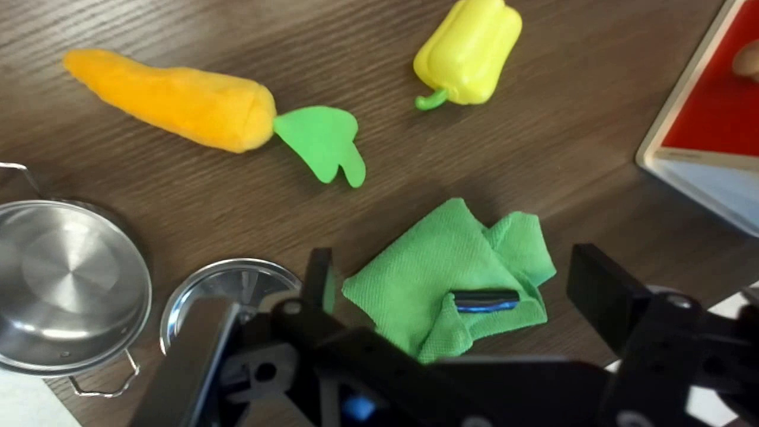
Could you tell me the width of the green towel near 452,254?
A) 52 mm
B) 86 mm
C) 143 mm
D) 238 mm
B
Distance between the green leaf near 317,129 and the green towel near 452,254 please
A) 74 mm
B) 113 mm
B
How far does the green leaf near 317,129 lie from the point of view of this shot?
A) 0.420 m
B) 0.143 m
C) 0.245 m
C
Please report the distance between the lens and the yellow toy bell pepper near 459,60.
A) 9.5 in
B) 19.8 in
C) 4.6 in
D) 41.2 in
A
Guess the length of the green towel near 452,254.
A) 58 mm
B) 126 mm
B
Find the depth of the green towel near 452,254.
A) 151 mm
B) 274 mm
B
